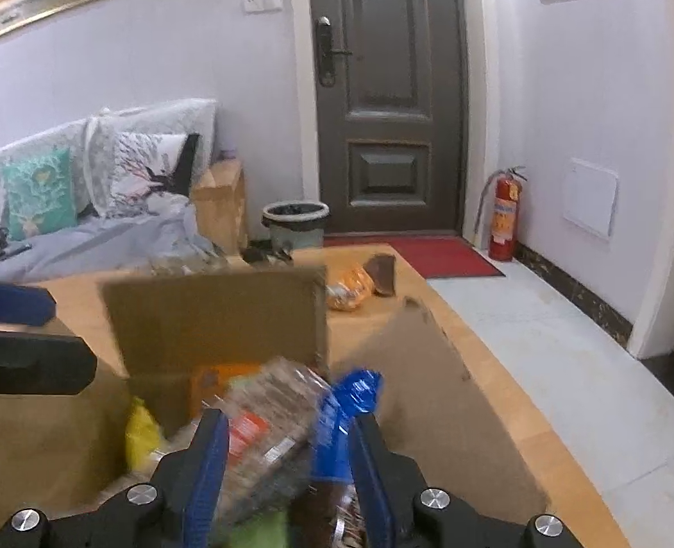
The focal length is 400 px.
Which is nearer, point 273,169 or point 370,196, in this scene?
point 273,169

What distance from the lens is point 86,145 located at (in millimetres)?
1414

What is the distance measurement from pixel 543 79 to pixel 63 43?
2.271m

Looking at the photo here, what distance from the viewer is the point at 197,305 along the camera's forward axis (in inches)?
7.89

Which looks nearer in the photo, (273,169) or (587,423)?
(587,423)

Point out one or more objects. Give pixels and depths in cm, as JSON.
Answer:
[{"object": "grain bar pack", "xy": [271, 450], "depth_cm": 14.2}, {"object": "sofa", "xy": [88, 248], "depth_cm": 113.9}]

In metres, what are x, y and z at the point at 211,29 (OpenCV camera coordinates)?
(-0.513, -1.133, 1.482)

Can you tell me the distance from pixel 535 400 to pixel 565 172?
1.090 metres

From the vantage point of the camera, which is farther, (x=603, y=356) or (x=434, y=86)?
(x=434, y=86)

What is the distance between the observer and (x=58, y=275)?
986mm

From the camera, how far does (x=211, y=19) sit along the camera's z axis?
1.460 metres

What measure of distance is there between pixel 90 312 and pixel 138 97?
1426 mm

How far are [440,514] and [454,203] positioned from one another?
2369 mm

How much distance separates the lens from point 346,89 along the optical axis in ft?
6.270

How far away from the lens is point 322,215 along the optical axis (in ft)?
5.225

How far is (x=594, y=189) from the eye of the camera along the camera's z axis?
1.390 m

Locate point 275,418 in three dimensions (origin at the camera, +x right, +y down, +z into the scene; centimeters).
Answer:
(-2.5, 6.0, 15.4)

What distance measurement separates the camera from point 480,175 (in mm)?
2042
